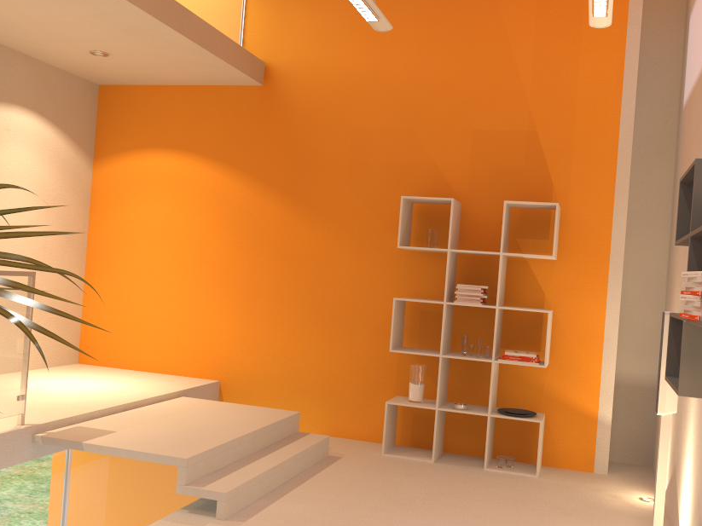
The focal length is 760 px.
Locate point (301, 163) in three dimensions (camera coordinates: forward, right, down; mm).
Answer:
(6497, -421, -852)

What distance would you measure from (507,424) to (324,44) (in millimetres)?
3500

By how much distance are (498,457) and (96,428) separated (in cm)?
286

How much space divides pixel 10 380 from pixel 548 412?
12.4 ft

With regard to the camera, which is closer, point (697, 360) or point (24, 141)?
point (697, 360)

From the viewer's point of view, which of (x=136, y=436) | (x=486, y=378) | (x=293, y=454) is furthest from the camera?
(x=486, y=378)

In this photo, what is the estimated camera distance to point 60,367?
22.3ft

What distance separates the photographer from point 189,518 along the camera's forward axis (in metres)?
4.08

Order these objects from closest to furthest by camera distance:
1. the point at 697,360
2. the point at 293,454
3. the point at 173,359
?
1. the point at 697,360
2. the point at 293,454
3. the point at 173,359

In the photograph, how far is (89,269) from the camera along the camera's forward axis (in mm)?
7112

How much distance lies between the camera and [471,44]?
19.9 feet

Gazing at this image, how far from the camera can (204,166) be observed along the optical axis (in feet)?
22.3

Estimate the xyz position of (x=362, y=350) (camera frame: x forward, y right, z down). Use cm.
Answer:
(627, 10, 73)

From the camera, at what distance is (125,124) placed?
23.1ft

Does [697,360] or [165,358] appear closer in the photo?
[697,360]

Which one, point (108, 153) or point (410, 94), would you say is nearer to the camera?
point (410, 94)

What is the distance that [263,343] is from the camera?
258 inches

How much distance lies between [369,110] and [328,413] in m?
2.56

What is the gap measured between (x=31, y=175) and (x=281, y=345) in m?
2.51

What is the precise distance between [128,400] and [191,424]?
2.34 feet

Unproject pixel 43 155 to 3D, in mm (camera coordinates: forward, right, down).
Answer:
(6525, -2597, -909)

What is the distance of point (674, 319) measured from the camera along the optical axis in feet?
9.53

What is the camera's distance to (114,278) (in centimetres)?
703
